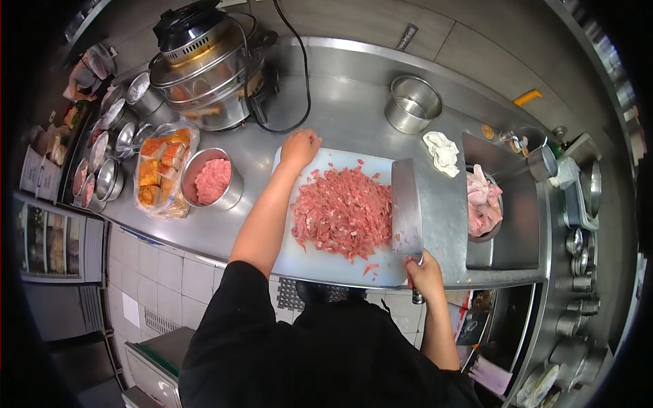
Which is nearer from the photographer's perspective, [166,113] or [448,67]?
[448,67]

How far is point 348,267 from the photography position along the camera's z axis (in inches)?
19.80

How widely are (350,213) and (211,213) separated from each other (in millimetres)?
396

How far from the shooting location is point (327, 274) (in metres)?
0.494

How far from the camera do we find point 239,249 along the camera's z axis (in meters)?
0.351

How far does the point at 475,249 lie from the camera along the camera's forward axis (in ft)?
3.137

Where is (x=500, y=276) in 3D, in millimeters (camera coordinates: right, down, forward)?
(615, 261, 562)

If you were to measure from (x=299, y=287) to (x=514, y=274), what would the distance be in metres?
1.237

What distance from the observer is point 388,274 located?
1.677 ft

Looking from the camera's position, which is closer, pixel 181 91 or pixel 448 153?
pixel 181 91

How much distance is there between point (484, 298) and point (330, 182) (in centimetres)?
138.4

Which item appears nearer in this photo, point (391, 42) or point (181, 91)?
point (181, 91)

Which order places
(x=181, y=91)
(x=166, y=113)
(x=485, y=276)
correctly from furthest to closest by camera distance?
(x=166, y=113) → (x=485, y=276) → (x=181, y=91)

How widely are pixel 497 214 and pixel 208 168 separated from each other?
1.288 m

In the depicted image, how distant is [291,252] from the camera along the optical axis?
499mm

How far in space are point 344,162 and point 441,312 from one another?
1.435 ft

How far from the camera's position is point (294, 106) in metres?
0.622

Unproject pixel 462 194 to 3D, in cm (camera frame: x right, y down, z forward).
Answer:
(43.5, -4.1, 61.3)

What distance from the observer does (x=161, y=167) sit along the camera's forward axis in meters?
0.447

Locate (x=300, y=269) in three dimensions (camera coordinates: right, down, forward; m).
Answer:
(-0.083, 0.155, 0.493)

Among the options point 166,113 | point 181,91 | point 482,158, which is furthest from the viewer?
point 482,158

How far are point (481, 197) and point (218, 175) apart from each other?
107.9 cm

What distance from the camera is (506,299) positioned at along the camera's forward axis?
1.147m
